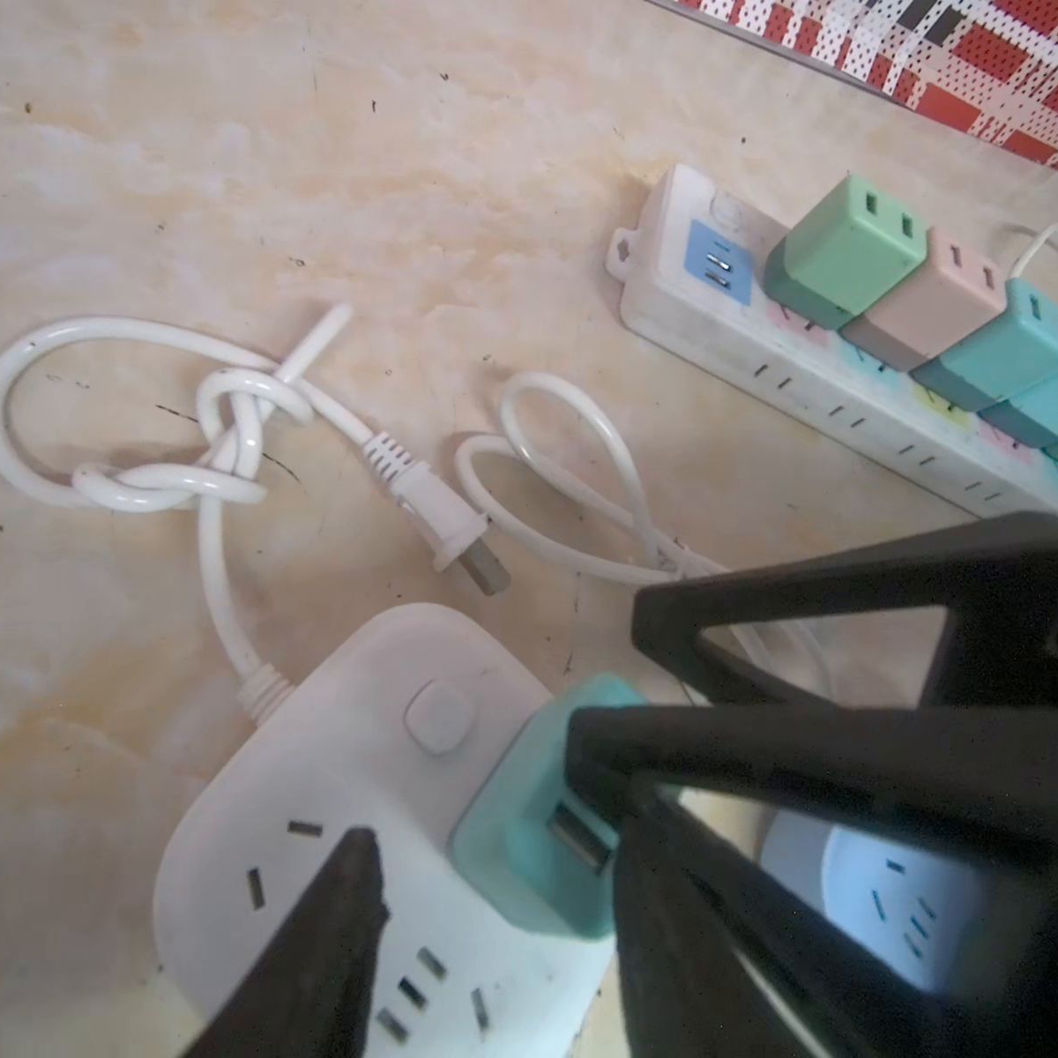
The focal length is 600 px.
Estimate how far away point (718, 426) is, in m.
0.267
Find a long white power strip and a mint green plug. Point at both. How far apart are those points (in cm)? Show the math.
Long white power strip: pixel (698, 244), depth ≈ 25.9 cm
Mint green plug: pixel (857, 240), depth ≈ 23.0 cm
Offset across the image ≈ 5.3 cm
Depth offset = 25.9 - 23.0 = 2.9 cm
Straight-line distance = √(offset across the image² + depth offset²) = √(5.3² + 2.9²) = 6.0 cm
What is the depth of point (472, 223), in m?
0.259
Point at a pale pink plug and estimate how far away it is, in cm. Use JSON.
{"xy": [951, 295], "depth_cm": 24.0}
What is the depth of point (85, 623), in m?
0.157
